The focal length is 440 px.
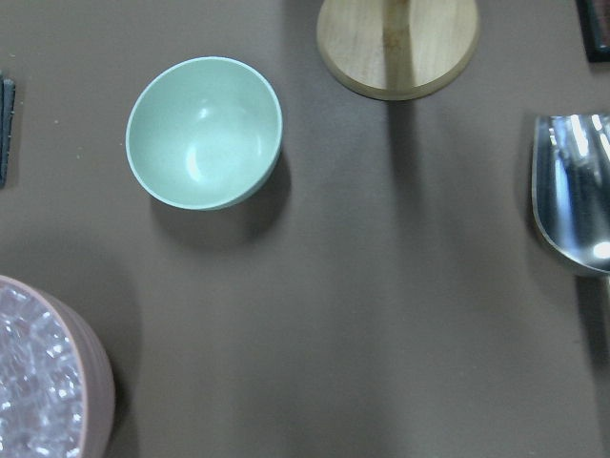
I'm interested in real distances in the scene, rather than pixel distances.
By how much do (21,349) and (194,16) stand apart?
34.9 centimetres

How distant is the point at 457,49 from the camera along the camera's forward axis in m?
0.391

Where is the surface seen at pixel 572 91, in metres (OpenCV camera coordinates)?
(0.230, -0.118, 0.379)

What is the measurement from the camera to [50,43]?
0.477 metres

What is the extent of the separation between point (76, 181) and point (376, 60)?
31.1 centimetres

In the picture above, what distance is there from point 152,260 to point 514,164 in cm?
32.9

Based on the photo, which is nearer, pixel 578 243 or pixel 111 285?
pixel 578 243

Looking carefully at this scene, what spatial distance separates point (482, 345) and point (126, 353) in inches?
11.85

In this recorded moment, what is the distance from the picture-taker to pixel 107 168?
43.3 cm

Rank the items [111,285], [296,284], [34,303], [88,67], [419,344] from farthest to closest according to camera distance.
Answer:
[88,67] → [111,285] → [296,284] → [419,344] → [34,303]

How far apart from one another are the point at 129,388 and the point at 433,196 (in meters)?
0.310

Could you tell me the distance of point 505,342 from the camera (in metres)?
0.345

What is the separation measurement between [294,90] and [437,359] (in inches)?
10.68

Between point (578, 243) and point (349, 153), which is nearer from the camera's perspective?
point (578, 243)

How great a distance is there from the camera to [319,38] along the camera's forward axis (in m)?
0.417

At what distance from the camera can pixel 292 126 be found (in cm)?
41.2

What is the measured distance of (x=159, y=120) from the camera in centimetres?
39.4

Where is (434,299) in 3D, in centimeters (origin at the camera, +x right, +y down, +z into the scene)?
(10.4, 5.8, 36.0)

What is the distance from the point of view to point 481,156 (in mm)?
379

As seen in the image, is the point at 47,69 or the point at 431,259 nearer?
the point at 431,259

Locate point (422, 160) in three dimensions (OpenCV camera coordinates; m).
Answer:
(0.102, -0.058, 0.386)

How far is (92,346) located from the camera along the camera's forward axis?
0.324m

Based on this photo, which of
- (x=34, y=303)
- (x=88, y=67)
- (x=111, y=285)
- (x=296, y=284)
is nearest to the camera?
(x=34, y=303)
